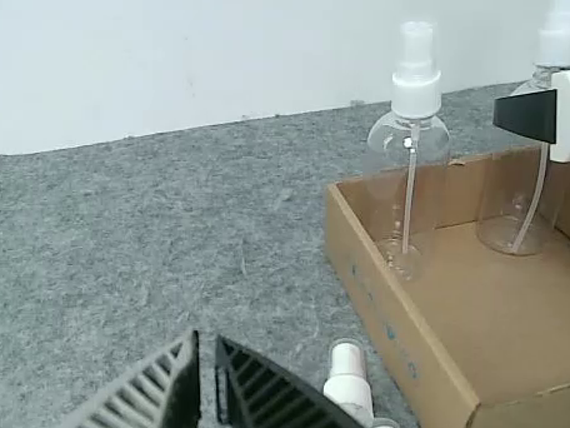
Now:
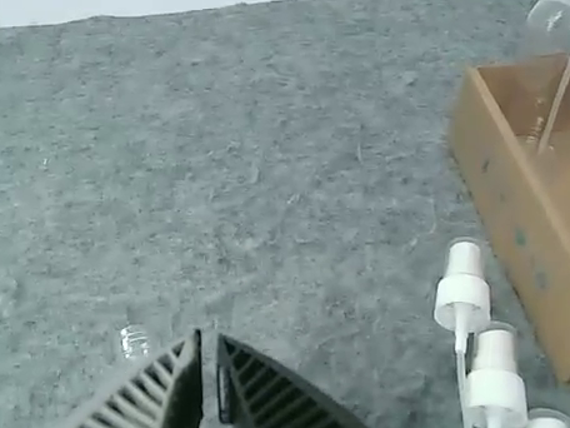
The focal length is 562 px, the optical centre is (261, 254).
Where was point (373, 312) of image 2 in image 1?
hidden
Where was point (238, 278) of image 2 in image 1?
hidden
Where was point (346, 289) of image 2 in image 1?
hidden
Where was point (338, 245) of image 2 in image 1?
hidden
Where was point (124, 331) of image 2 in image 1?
out of view
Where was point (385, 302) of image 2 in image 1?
hidden
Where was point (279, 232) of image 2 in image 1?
hidden
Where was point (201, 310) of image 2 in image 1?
out of view
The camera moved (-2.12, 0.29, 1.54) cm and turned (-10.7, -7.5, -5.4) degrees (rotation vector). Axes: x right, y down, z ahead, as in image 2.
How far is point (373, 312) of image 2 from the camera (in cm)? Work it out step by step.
Same point in image 1: hidden, so can't triangulate
Depth by eye ≈ 28.7 cm
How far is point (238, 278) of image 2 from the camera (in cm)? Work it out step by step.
Same point in image 1: hidden, so can't triangulate
Depth by eye ≈ 29.9 cm
